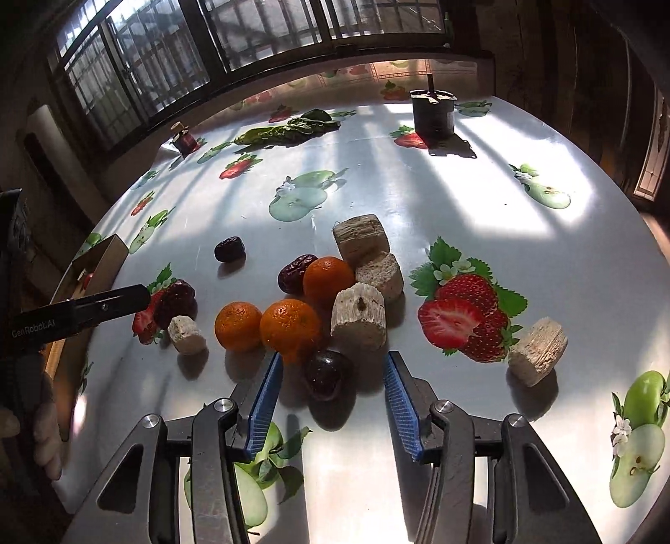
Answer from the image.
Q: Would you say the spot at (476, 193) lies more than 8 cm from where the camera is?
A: Yes.
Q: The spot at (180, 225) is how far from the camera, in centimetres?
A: 28.1 cm from the camera.
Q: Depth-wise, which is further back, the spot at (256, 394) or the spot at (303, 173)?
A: Farther: the spot at (303, 173)
